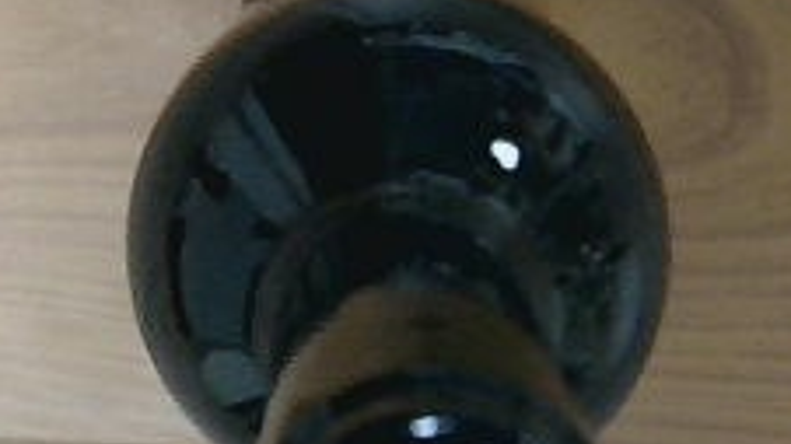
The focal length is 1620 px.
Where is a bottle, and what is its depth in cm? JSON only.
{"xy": [397, 204], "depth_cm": 18.8}
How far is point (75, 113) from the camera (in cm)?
37.1
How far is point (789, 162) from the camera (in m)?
0.366
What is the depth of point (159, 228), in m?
0.217
